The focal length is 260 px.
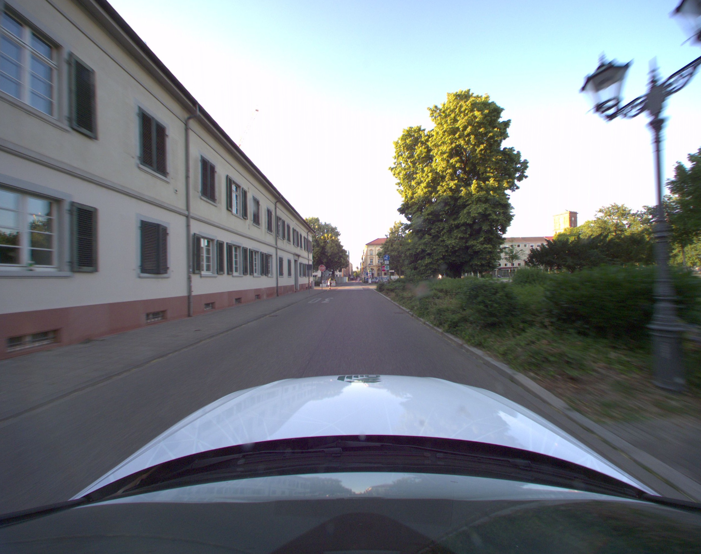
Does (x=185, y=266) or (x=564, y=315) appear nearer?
(x=564, y=315)

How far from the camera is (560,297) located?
4.35 m

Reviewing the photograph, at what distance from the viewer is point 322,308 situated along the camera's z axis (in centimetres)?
1401

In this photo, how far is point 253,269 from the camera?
16.7 meters

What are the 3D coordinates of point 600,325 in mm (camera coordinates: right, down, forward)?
(3916, 784, 4192)

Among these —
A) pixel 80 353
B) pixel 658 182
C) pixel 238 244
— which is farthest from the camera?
pixel 238 244

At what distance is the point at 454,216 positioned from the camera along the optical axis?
2511 centimetres

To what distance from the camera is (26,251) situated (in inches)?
215

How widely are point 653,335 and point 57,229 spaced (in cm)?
1090

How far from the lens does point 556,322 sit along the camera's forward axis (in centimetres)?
513

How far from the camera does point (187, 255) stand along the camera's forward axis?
10.4m

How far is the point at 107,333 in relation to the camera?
6934mm

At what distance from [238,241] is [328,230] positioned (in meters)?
42.8

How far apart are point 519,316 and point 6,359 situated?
9981 mm

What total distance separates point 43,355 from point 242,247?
34.5 ft

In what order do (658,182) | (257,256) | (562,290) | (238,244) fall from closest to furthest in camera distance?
(658,182) < (562,290) < (238,244) < (257,256)

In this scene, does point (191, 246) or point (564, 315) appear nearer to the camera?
point (564, 315)

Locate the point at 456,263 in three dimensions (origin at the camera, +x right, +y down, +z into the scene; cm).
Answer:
(1062, -126, 2749)

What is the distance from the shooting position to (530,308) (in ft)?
18.9

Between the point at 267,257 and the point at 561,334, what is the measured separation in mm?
17917

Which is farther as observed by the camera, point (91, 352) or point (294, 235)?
point (294, 235)

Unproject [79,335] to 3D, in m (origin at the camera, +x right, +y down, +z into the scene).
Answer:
(-6.55, 1.41, 6.22)

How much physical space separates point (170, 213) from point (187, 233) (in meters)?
1.00
